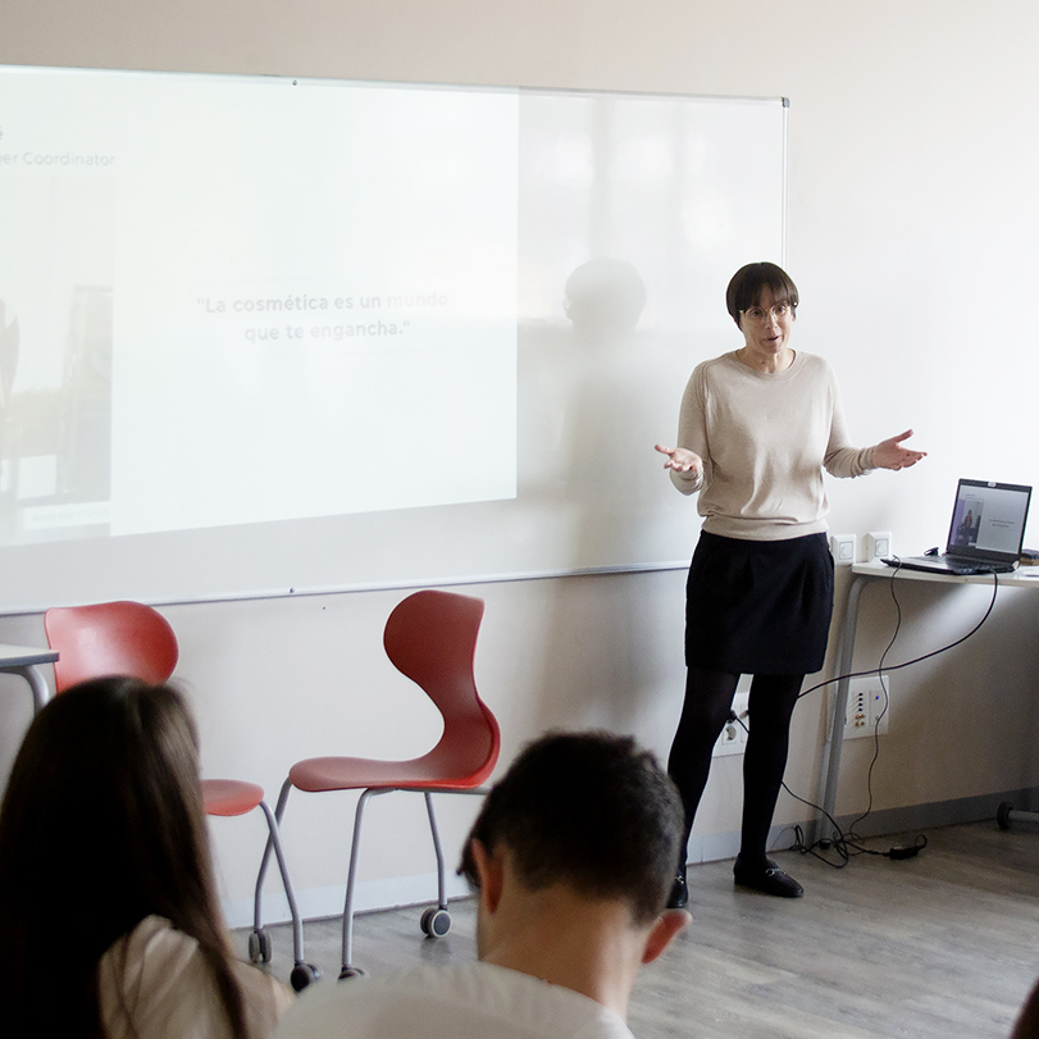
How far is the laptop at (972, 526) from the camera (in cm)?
422.7
